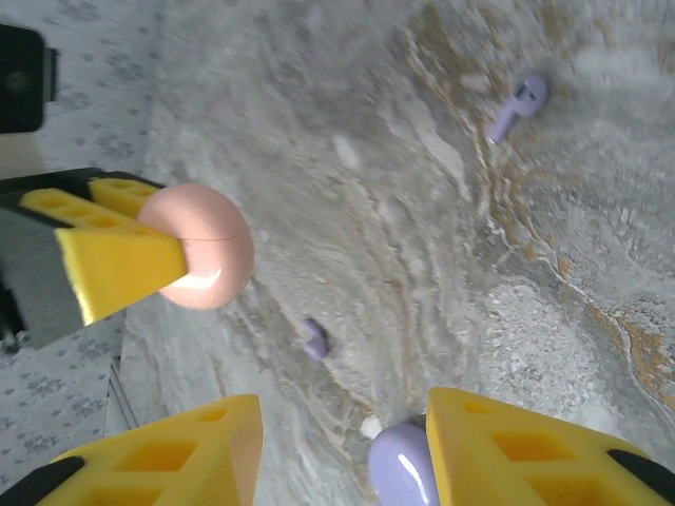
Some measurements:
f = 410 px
my fingertips and the lilac disc at 402,477, less than 3 in apart?

No.

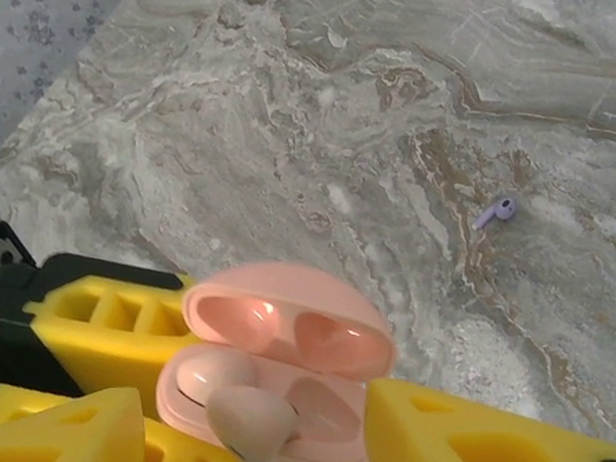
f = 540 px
my fingertips and the lilac earbud at 502,210, less than 20 in apart?

Yes.

